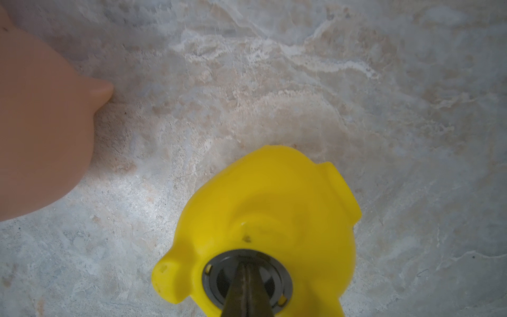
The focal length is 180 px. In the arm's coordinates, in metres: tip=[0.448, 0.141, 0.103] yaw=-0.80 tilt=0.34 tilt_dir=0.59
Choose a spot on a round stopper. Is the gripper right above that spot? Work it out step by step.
Round stopper: at (216, 279)
Spot straight below the gripper: (241, 208)
Gap right in the image ≈ -0.015 m
Gap up in the image ≈ -0.004 m
Image right, in the arm's axes = (cos(yaw), sin(yaw)) = (cos(-0.80), sin(-0.80)) = (0.697, -0.717)
Image up, in the arm's axes = (-sin(yaw), cos(yaw)) = (0.717, 0.697)
Move = gap right × image right + gap up × image up = -0.015 × (0.697, -0.717) + (-0.004) × (0.717, 0.697) = (-0.013, 0.008) m
New position = tip + move = (0.448, 0.141) + (-0.013, 0.008) = (0.435, 0.149) m
Length of the move = √((-0.013)² + 0.008²) = 0.015 m
Lined up (within 0.02 m)? 0.015 < 0.02, so yes
